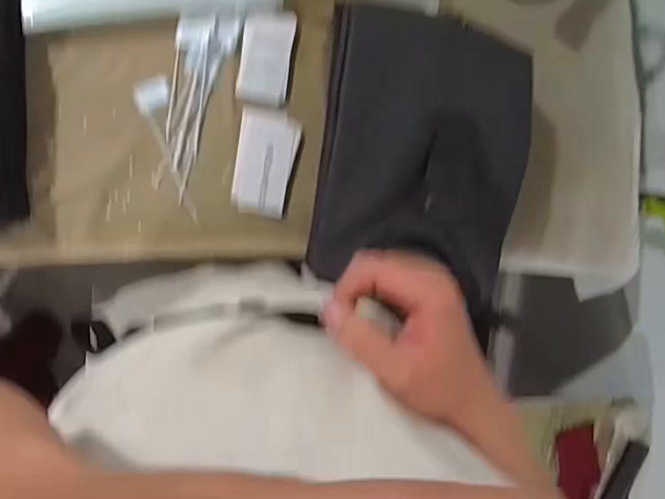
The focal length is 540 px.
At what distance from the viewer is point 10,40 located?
503 millimetres

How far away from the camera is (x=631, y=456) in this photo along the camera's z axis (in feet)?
3.019

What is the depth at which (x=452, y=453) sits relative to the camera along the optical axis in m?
0.288

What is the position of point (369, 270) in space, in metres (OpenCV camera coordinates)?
(0.022, 0.012, 0.322)

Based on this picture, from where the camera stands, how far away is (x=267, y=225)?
0.639m

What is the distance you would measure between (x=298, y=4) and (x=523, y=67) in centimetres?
27.5

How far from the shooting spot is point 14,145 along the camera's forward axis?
52.3 centimetres

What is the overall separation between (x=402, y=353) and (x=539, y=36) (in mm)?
600

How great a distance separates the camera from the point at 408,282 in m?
0.319

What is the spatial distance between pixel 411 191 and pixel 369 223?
59mm

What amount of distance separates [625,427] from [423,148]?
695 mm

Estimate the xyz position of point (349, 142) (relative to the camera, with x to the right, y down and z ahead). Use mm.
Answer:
(22, -113, 571)

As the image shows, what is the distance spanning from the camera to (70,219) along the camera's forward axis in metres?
0.581

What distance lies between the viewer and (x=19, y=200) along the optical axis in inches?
20.87

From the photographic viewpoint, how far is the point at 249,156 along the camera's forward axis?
0.624 meters

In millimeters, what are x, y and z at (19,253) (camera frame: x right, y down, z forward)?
(-366, -7, 569)

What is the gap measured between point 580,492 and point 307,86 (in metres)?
0.871

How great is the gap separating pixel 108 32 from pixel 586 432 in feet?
3.368
